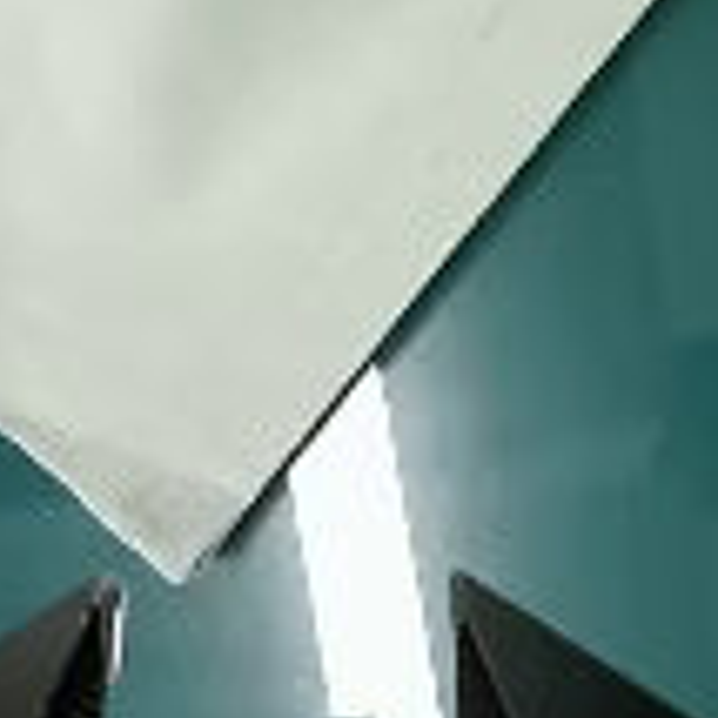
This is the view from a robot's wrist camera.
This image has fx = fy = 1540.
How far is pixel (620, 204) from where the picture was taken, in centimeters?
Approximately 30.9 centimeters.

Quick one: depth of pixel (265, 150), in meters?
That's 0.317 meters.

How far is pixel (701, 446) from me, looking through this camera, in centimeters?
I'd estimate 30.9 centimeters.

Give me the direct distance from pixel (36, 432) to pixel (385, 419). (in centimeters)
About 8.1 centimeters.

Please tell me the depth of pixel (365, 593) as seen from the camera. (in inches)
Estimated at 13.1 inches.

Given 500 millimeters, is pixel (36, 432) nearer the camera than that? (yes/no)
yes

